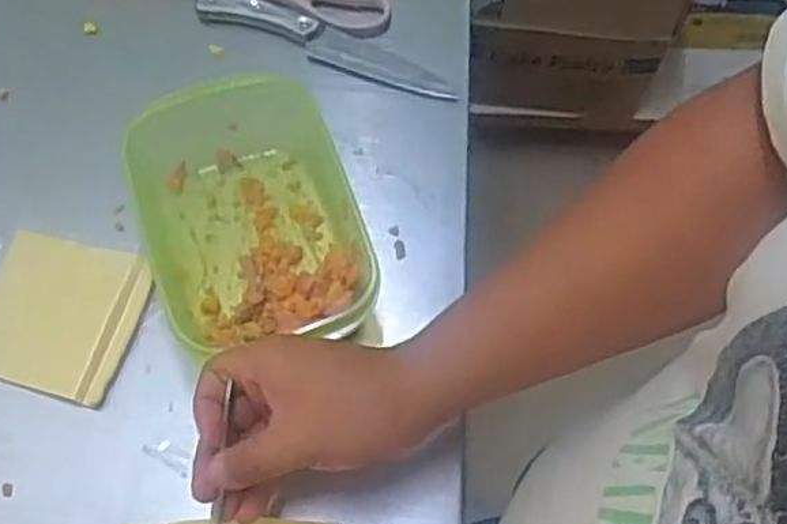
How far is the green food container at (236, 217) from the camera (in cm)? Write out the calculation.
Edges: (219, 80), (303, 335)
Real size ~ 17.6 cm
Size in the image = sqrt((303 - 219)**2 + (335 - 80)**2) = 268 px
Focal length ~ 830 px
Distance from the camera = focal length * real size / size in the image = 830 * 17.6 / 268 = 54.5 cm
